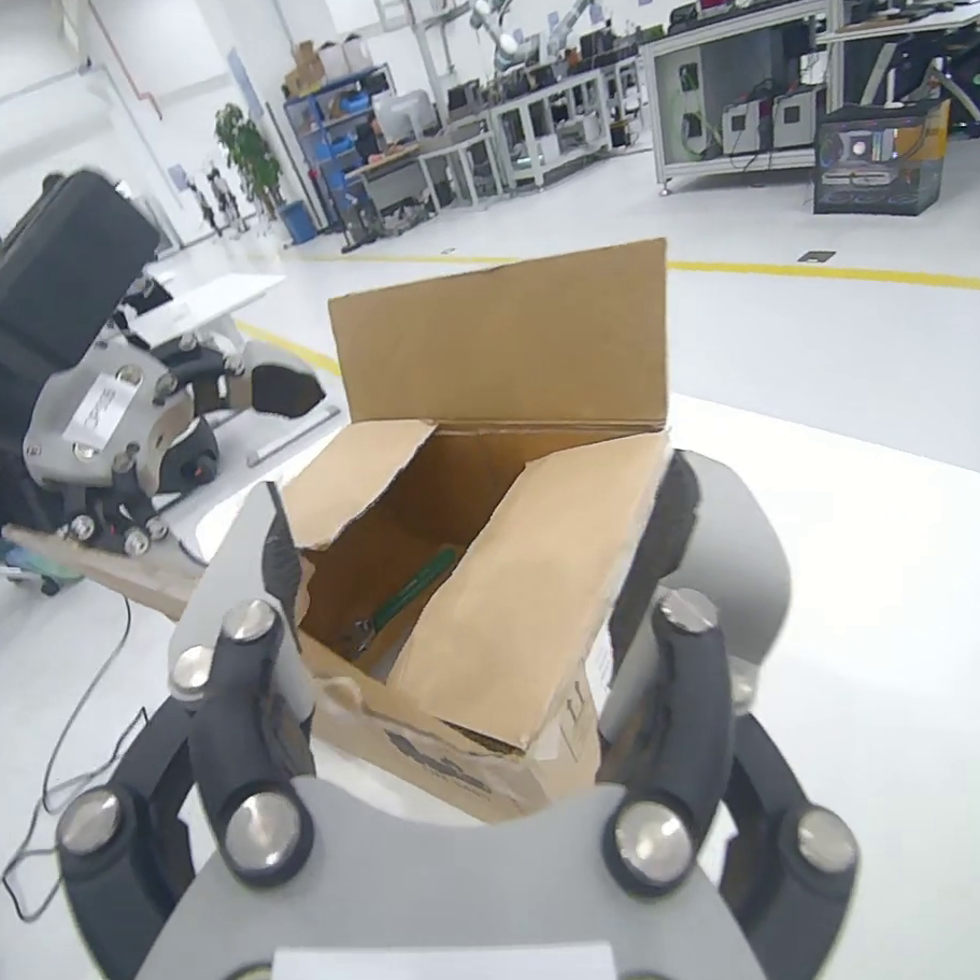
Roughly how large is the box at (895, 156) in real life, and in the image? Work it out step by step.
Actual size ≈ 50.6 cm
Edge pixels: (816, 156), (942, 157)
Size in the image = √((942 − 816)² + (157 − 156)²) = 126 px
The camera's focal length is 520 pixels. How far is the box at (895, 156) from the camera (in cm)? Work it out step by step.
Depth = focal length × actual size ÷ size in the image = 520 × 50.6 ÷ 126 = 208.8 cm
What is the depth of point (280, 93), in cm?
539.1
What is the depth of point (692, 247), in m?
2.51
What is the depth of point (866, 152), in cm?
210.2
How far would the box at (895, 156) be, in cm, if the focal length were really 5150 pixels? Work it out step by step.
Depth = focal length × actual size ÷ size in the image = 5150 × 50.6 ÷ 126 = 2068.2 cm
